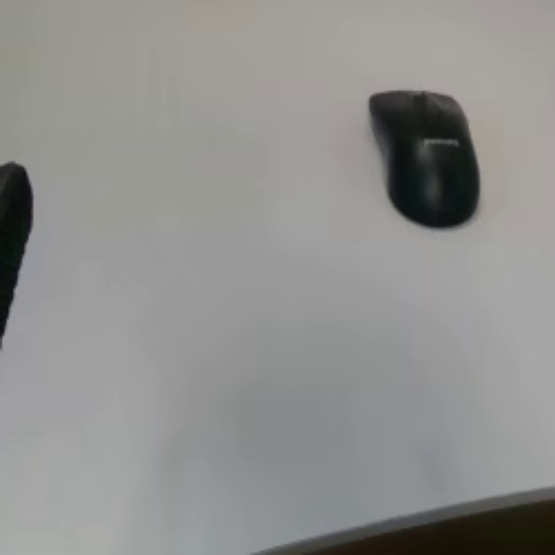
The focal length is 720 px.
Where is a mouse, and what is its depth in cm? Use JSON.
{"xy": [416, 118], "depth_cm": 43.2}
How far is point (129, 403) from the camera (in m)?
0.326
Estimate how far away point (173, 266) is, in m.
0.385
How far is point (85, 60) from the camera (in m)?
0.518
